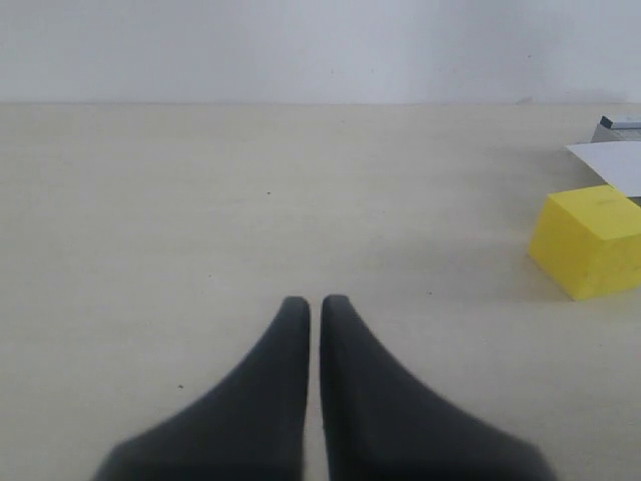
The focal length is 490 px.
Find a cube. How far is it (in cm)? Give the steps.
Location: (592, 242)
Endpoints: (584, 188), (584, 299)
Apparent span = 299 − 188 = 111 px
Actual span ≈ 8.6 cm
Depth = focal length × actual span ÷ apparent span = 490 × 8.6 ÷ 111 = 38.0 cm
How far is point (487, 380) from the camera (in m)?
0.323
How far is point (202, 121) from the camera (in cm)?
62.3
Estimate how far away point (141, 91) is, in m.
0.655
